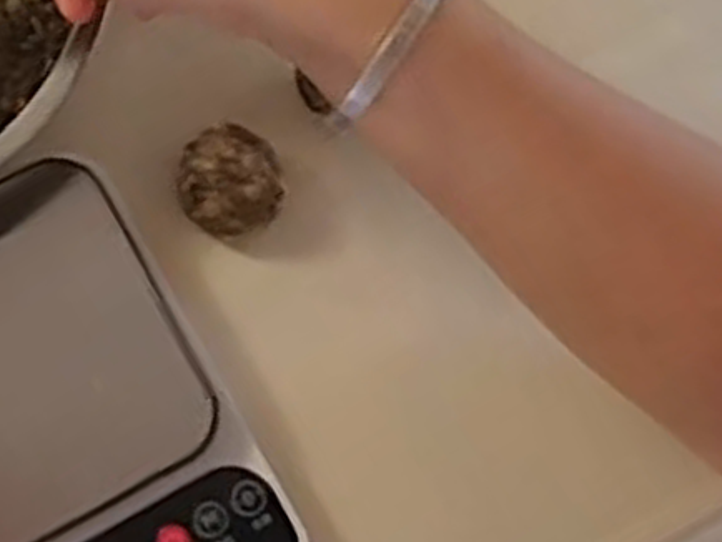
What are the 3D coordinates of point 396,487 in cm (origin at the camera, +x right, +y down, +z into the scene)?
(1.3, 8.0, 44.6)

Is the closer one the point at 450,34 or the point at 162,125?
the point at 450,34

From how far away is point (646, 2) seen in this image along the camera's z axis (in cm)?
49.3

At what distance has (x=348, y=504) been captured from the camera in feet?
1.451

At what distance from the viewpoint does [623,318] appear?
0.388 metres

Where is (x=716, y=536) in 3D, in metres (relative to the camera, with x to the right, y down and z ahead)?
(0.127, 0.095, 0.448)

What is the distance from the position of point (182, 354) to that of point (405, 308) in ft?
0.301

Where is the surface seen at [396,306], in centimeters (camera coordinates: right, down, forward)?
(1.3, 1.3, 45.9)

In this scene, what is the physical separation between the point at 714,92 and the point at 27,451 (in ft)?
0.983

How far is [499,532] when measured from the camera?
1.449ft

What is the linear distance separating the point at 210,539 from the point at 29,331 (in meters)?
0.096

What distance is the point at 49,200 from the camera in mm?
417

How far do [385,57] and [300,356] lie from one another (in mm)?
150

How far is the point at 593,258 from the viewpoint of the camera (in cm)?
37.6

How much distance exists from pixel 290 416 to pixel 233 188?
3.49 inches

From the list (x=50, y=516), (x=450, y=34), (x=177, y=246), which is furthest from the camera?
(x=177, y=246)

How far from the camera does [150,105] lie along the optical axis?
45.9cm

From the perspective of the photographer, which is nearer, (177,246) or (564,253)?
(564,253)

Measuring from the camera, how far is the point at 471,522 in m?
0.442

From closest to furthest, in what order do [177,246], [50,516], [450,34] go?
[450,34], [50,516], [177,246]

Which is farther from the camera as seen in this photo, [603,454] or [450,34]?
[603,454]

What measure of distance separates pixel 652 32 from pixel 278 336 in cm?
19.5

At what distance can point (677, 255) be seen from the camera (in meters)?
0.368
